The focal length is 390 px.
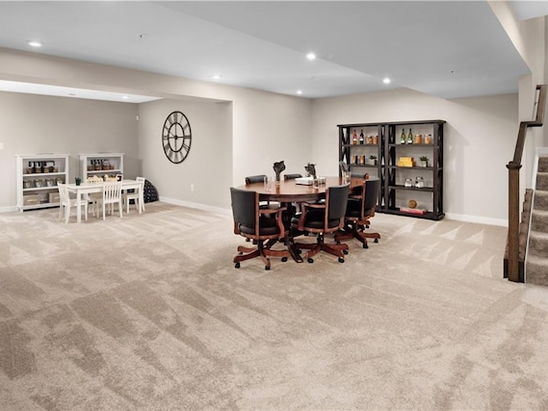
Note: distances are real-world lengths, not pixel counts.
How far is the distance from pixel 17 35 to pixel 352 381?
444cm

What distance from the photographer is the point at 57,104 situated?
8355 millimetres

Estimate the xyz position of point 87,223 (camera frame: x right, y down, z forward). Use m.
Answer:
(-3.12, 0.31, 6.47)

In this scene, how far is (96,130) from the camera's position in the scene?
29.4 feet

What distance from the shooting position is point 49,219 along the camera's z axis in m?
6.82

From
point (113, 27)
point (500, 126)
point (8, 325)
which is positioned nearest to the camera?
point (8, 325)

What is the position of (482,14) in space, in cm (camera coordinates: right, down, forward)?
(143, -131, 273)

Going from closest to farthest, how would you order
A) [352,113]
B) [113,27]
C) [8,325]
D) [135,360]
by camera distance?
[135,360]
[8,325]
[113,27]
[352,113]

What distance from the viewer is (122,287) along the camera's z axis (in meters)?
3.48

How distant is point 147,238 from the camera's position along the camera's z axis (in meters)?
5.42

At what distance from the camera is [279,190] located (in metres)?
4.43

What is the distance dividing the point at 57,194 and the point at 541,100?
874 cm

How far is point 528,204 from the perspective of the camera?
4.22m

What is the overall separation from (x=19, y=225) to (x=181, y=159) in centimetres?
329

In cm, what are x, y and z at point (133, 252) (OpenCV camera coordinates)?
(-169, 57, 466)

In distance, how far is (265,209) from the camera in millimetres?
4194

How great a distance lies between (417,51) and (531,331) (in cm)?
255

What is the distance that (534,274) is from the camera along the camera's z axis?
357 centimetres

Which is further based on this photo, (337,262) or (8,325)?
(337,262)

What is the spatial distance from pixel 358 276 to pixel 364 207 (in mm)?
1361

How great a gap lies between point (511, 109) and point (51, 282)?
6.69 meters

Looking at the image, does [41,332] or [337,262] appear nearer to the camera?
[41,332]

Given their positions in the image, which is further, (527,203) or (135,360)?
(527,203)
